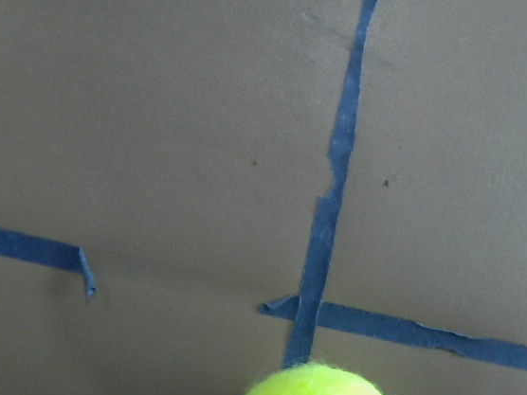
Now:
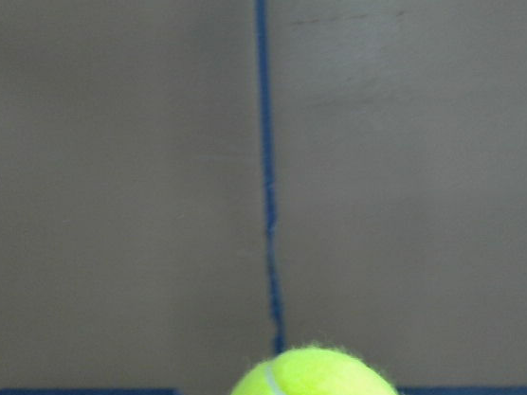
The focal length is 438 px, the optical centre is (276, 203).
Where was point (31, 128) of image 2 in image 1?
out of view
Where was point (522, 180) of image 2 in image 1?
out of view
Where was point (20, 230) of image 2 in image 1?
out of view
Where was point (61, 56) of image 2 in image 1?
out of view
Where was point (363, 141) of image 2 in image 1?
out of view
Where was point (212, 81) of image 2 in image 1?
out of view
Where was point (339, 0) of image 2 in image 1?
out of view
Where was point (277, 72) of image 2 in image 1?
out of view
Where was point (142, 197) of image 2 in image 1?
out of view
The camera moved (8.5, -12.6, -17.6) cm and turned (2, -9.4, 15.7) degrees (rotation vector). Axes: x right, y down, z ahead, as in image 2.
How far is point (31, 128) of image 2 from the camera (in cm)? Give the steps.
Same point in image 1: out of view, so can't triangulate
Depth by eye ~ 39.3 cm
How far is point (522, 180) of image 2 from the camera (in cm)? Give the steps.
Same point in image 1: out of view, so can't triangulate
Depth by eye ~ 34.3 cm
